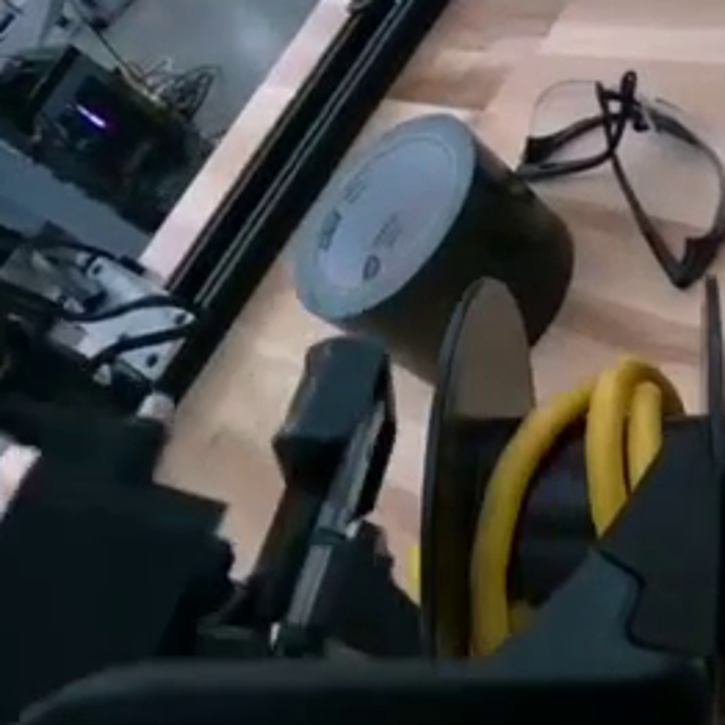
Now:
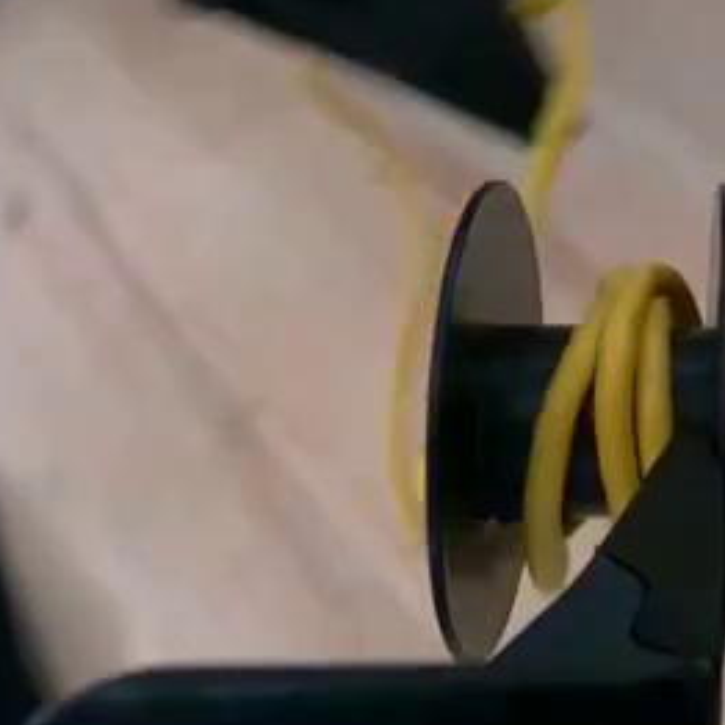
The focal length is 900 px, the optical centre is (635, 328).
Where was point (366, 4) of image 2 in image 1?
moved
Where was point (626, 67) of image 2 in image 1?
hidden
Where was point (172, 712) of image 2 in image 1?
on the gripper
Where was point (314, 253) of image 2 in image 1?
hidden
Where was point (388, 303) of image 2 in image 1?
out of view
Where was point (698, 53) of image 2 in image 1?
out of view
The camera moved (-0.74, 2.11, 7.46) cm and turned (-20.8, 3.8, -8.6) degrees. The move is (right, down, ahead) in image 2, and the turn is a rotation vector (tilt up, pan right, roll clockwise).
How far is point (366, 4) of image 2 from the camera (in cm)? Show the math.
Match in image 1: it moved, so can't triangulate
Depth ≈ 17.9 cm
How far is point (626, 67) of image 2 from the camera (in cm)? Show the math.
Match in image 1: hidden, so can't triangulate
Depth ≈ 25.6 cm
